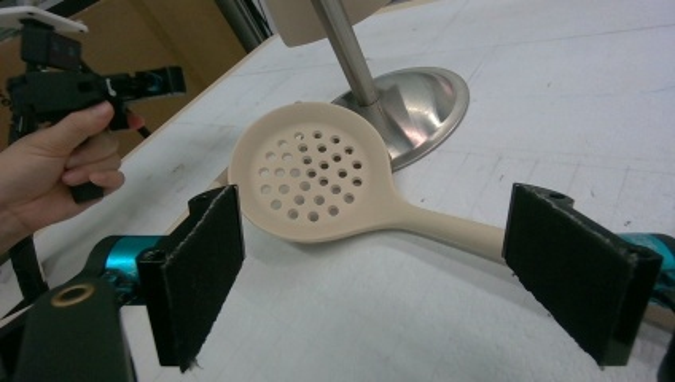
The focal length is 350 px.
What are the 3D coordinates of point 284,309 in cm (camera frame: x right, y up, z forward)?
(-2.9, -6.4, 18.9)

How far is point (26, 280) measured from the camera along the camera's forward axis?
31.9 cm

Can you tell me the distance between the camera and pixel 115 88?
0.931 feet

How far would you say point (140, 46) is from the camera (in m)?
1.703

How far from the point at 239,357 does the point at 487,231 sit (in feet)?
0.457

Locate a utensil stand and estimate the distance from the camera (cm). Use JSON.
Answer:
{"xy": [417, 99], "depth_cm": 25.7}

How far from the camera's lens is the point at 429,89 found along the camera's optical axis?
0.860ft

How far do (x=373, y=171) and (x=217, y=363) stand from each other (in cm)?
14.1

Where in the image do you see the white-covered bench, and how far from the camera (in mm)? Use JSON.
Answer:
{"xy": [573, 102], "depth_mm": 203}

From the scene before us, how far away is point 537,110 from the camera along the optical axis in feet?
0.695

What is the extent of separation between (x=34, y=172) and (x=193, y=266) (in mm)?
302

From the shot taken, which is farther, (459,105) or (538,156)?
(459,105)

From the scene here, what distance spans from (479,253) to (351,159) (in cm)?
10.3

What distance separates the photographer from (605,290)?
66mm

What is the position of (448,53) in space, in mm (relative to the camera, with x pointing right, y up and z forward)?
(101, 125, 312)

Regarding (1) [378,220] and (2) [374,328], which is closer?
(2) [374,328]

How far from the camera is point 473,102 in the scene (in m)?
0.245

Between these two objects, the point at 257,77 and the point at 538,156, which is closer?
the point at 538,156

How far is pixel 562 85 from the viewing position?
218mm
